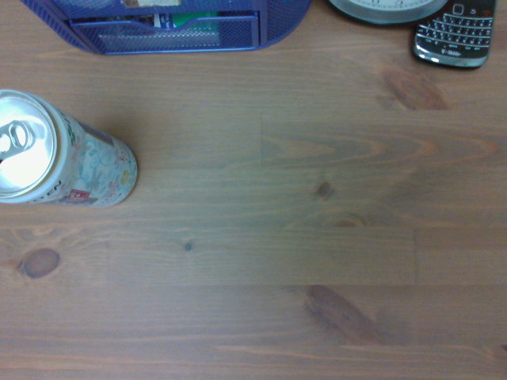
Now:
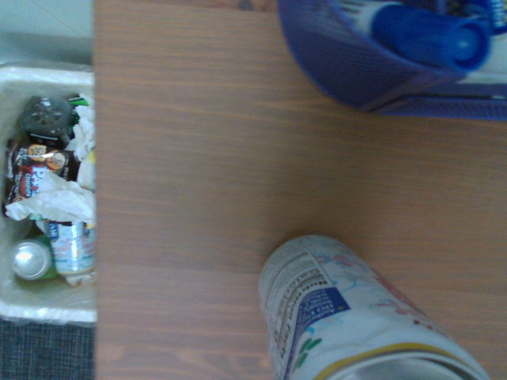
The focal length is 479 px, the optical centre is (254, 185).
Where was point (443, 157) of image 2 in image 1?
[153, 80]
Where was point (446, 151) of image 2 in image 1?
[155, 76]
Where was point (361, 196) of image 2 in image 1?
[102, 110]
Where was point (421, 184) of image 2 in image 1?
[141, 99]
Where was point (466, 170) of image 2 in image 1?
[169, 88]
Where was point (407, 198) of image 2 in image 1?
[132, 109]
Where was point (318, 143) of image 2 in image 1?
[71, 78]
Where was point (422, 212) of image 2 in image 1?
[143, 117]
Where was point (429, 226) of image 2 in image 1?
[148, 126]
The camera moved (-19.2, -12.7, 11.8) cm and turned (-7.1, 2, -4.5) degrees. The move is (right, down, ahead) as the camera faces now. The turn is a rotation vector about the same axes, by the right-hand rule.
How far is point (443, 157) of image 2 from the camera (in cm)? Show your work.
Match in image 1: (153, 80)
Lens distortion: small
Without the rotation = (153, 80) rotated by (7.1, -2, 4.5) degrees = (143, 6)
Parallax in x = 143 − 443 = -300 px
Pixels from centre = 143 − 254 = -111 px
Depth = (focal length × move right − pixels from centre × move ahead) / parallax = (479 × (-19.2) − (-111) × 11.8) / (-300) = (-9196.8 − (-1309.8)) / (-300) = -7887 / (-300) = 26.3 cm
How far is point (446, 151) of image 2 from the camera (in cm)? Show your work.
Match in image 1: (155, 76)
Lens distortion: small
Without the rotation = (155, 76) rotated by (7.1, -2, 4.5) degrees = (145, 2)
Parallax in x = 145 − 446 = -301 px
Pixels from centre = 145 − 254 = -109 px
Depth = (focal length × move right − pixels from centre × move ahead) / parallax = (479 × (-19.2) − (-109) × 11.8) / (-301) = (-9196.8 − (-1286.2)) / (-301) = -7910.6 / (-301) = 26.3 cm
